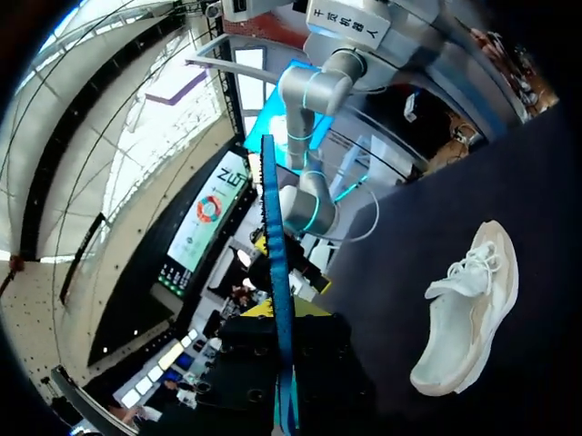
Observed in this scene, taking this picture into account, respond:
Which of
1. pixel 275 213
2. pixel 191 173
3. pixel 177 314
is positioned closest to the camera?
pixel 275 213

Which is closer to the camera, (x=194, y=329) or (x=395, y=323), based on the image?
(x=395, y=323)

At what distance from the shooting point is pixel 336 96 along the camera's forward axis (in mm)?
395

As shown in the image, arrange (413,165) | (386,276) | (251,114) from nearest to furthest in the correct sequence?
(386,276) → (413,165) → (251,114)

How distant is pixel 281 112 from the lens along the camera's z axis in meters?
1.567

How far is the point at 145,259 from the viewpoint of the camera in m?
4.905

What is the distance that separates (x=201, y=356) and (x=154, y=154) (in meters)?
6.505

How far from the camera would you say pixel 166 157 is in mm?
4428

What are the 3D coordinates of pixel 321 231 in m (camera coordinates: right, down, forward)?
(0.088, 0.024, 0.522)

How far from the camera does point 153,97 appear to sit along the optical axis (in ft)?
4.896

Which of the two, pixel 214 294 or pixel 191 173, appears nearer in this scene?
pixel 191 173

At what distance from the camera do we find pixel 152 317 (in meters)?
5.547

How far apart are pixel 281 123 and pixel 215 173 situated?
5.523 metres

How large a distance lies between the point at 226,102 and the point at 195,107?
1.033 metres

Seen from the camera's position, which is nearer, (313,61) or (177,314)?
(313,61)

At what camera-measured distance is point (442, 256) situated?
0.329m

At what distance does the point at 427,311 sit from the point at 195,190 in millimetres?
6854

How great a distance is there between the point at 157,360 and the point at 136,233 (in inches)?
185.89

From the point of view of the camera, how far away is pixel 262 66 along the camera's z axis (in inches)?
89.81

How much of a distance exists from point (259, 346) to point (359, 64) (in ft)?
2.334

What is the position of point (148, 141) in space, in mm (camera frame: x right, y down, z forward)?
(-3534, -2047, 3565)

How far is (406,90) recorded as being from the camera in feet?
5.073

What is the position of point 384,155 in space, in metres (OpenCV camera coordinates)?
(1.019, -0.717, 1.800)
